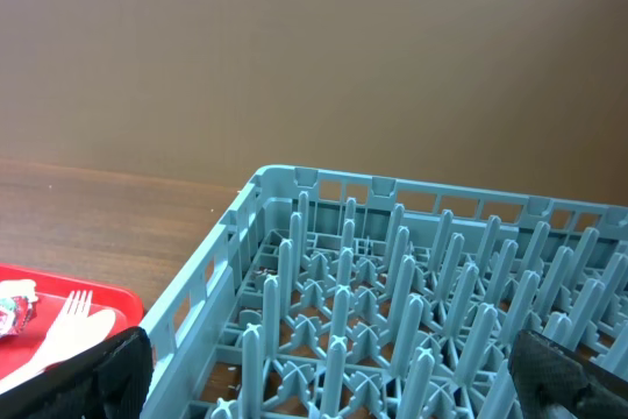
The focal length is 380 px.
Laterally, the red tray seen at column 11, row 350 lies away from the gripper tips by 25.8 centimeters to the left.
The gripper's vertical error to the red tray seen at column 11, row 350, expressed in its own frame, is 15.7 centimeters down.
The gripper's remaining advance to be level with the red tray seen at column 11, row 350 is 15.2 centimeters.
